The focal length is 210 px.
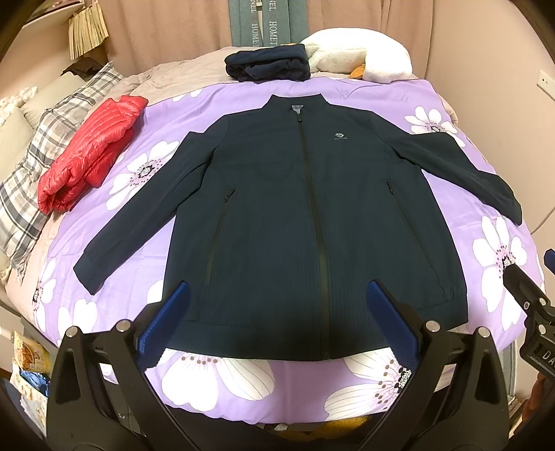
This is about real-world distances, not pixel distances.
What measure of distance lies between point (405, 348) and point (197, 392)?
28.5 centimetres

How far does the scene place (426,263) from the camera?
0.280 m

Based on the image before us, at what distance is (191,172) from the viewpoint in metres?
0.432

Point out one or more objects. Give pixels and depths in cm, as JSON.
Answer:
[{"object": "bed", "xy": [242, 378], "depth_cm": 22.2}, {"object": "jacket", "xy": [305, 222], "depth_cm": 34.8}]

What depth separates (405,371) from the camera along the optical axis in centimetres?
19.9

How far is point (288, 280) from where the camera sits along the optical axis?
0.294 meters

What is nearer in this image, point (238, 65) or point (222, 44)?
point (238, 65)

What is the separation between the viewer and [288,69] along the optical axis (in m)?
0.606

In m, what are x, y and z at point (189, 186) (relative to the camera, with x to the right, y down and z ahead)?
(-0.185, -0.072, 0.419)

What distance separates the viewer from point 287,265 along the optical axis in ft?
1.008

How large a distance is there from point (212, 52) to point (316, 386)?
1.626 metres

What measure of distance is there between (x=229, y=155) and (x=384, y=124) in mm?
440

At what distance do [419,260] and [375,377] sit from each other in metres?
0.194

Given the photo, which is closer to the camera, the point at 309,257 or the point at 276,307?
the point at 276,307

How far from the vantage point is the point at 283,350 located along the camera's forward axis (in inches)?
9.46

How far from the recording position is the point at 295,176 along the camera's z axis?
1.386 ft

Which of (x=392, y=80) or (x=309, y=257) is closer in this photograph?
(x=309, y=257)

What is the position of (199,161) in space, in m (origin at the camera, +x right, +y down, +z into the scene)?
(-0.177, -0.134, 0.452)
